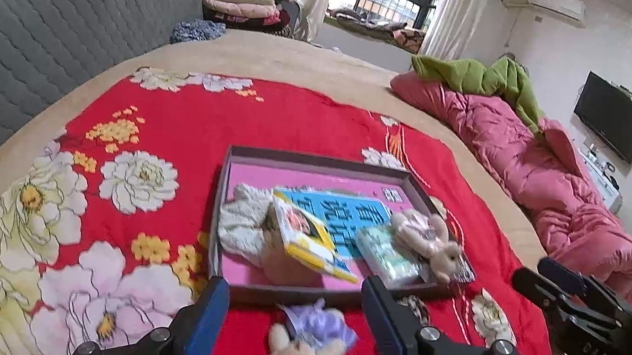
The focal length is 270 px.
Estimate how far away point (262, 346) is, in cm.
19.7
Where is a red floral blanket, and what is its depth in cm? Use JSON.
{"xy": [81, 211], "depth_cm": 22.3}
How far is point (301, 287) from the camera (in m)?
0.217
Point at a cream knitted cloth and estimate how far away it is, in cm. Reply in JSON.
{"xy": [241, 222], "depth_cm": 26.4}
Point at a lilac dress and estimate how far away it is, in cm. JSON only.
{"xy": [320, 323], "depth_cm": 20.0}
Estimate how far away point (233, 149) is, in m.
0.366
